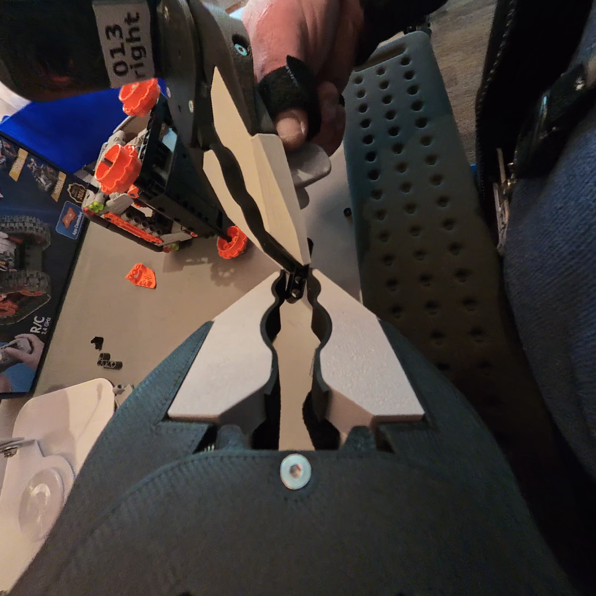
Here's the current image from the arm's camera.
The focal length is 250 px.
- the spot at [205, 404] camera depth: 7 cm
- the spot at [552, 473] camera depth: 14 cm
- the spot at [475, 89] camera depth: 123 cm
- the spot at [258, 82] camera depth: 13 cm
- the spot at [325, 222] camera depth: 26 cm
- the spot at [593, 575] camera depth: 12 cm
